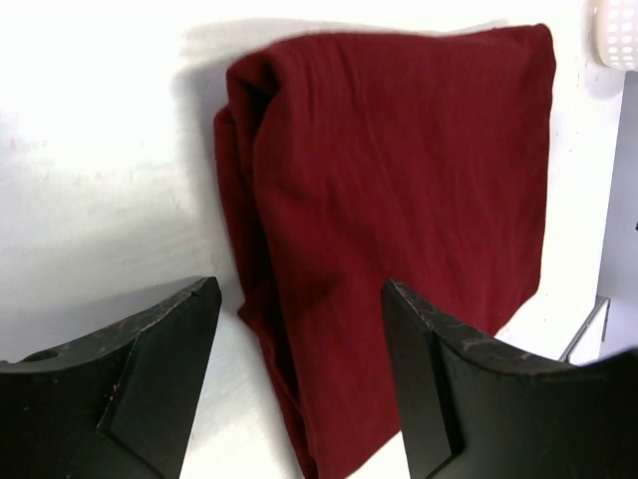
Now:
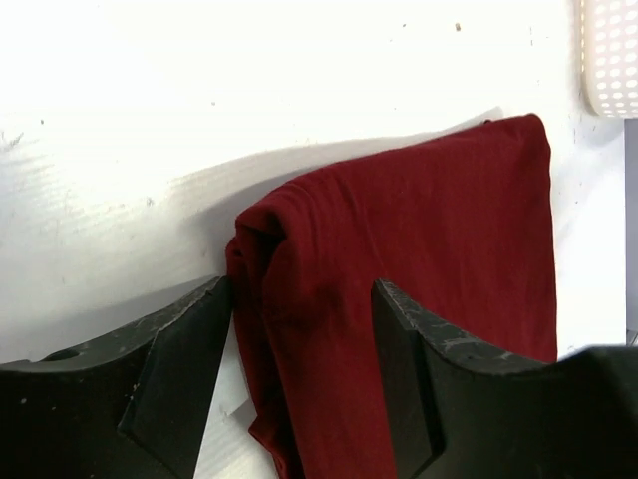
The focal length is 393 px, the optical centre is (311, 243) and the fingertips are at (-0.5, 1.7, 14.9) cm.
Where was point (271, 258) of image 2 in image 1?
[263, 115]
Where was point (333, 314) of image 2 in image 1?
[327, 197]
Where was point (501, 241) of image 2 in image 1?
[500, 158]
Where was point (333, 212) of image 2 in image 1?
[332, 80]
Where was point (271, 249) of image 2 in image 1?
[264, 106]
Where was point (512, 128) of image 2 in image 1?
[520, 35]
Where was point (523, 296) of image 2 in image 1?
[515, 217]
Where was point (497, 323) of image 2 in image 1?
[488, 240]
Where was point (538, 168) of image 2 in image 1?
[542, 84]
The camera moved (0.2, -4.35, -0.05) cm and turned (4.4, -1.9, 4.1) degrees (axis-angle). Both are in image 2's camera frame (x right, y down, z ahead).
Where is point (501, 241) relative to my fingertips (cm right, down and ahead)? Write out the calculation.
Same point in image 1: (500, 158)
Lens distortion: small
With the camera's turn undone = (500, 158) rotated by (-4.4, 1.9, -4.1) degrees = (508, 174)
Disparity in y = 174 − 241 = -67 px
Pixels from centre = 174 − 243 = -69 px
Depth = (focal length × move down − pixels from centre × move ahead) / disparity = (393 × (-4.35) − (-69) × (-0.05)) / (-67) = (-1709.55 − 3.45) / (-67) = -1713 / (-67) = 25.6 cm
Right of the camera ≈ 12.5 cm
Down from the camera ≈ -0.1 cm
Offset = (right, down, depth) − fingertips = (12.5, -0.1, 25.6) − (-0.5, 1.7, 14.9) = (13.0, -1.8, 10.7) cm
Would the fingertips close on that exact spot? no
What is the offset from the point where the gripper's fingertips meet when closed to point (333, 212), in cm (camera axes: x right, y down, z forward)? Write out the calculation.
Same point in image 1: (332, 80)
Lens distortion: small
With the camera's turn undone = (332, 80) rotated by (-4.4, 1.9, -4.1) degrees = (334, 113)
Disparity in y = 113 − 212 = -99 px
Pixels from centre = 113 − 243 = -130 px
Depth = (focal length × move down − pixels from centre × move ahead) / disparity = (393 × (-4.35) − (-130) × (-0.05)) / (-99) = (-1709.55 − 6.5) / (-99) = -1716.05 / (-99) = 17.3 cm
Right of the camera = (x − centre x) × depth / focal length = (333 − 311) × 17.3 / 393 = 1.0 cm
Down from the camera = (y − centre y) × depth / focal length = (212 − 243) × 17.3 / 393 = -1.4 cm
Offset = (right, down, depth) − fingertips = (1.0, -1.4, 17.3) − (-0.5, 1.7, 14.9) = (1.5, -3.1, 2.4) cm
Would the fingertips close on that exact spot? no
